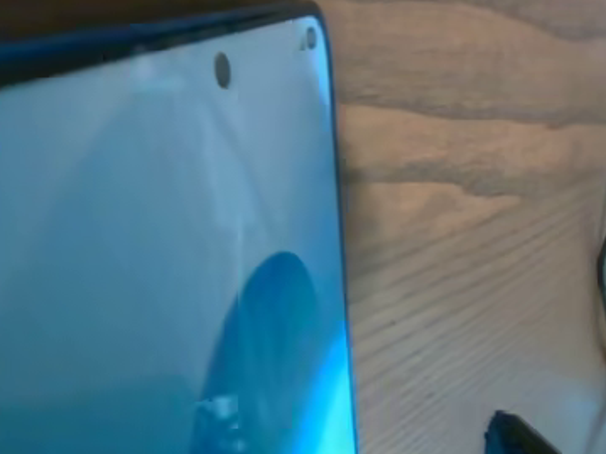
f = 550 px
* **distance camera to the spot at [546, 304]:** 19.6 cm.
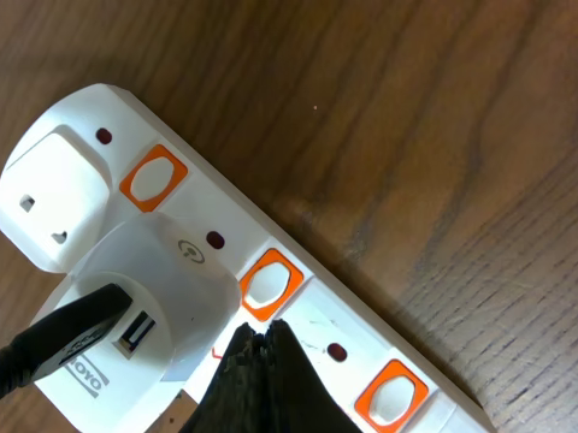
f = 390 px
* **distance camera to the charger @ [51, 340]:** 7.9 cm.
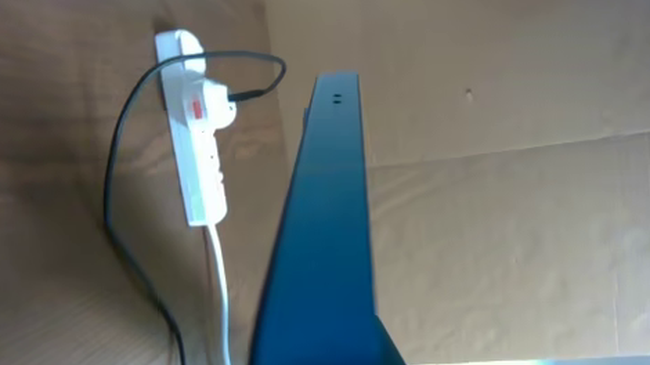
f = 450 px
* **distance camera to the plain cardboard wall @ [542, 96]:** 78.5 cm.
